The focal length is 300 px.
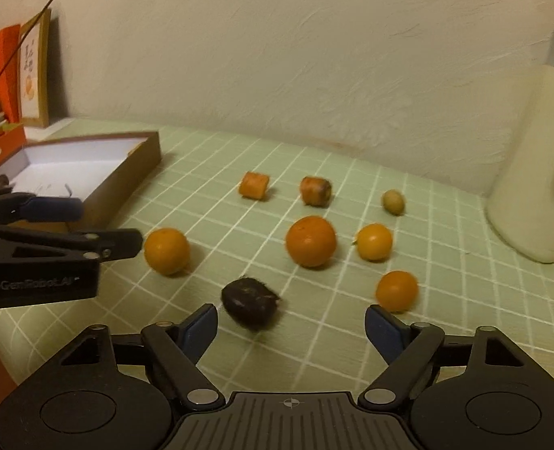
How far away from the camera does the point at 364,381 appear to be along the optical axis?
0.175 metres

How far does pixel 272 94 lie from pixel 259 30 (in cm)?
10.9

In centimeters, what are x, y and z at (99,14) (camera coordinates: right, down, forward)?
(-40.6, -47.7, 46.8)

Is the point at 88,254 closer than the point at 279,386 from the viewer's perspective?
Yes

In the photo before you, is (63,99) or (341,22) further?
(63,99)

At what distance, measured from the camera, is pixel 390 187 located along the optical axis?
1.209 ft

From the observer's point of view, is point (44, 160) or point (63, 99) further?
point (63, 99)

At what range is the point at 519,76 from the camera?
0.881ft

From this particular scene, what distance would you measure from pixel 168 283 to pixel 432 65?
408 millimetres

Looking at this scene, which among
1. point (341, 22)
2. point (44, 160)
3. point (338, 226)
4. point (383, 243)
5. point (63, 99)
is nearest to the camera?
point (383, 243)

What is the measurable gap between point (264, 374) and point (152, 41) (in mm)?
587

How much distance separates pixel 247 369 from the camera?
0.183 meters

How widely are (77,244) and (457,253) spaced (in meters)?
0.323

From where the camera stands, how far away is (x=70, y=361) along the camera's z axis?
0.211ft

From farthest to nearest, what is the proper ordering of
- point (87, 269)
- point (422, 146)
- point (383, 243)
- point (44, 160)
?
point (44, 160) > point (422, 146) > point (383, 243) > point (87, 269)

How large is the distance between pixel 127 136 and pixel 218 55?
202 mm

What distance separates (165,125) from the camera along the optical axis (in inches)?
20.72

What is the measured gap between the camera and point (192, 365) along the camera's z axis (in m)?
0.069

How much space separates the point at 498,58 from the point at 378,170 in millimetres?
245

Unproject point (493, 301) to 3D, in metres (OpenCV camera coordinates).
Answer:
(0.201, 0.070, 0.221)

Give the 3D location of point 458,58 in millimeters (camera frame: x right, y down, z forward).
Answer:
(237, -225, 302)

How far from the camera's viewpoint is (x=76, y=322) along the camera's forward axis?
0.199 metres

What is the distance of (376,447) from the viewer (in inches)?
1.59
